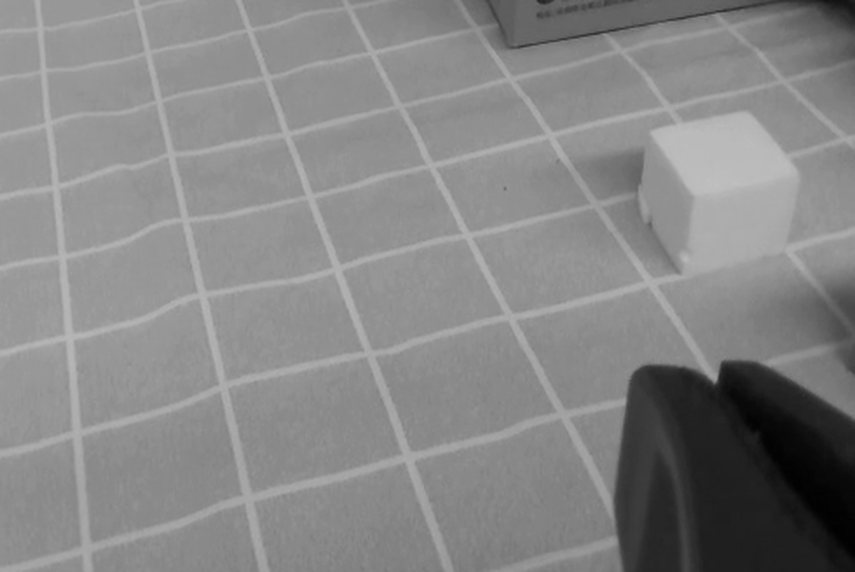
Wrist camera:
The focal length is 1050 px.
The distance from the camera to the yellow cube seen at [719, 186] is 345 mm.
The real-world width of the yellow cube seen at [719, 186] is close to 56 mm.
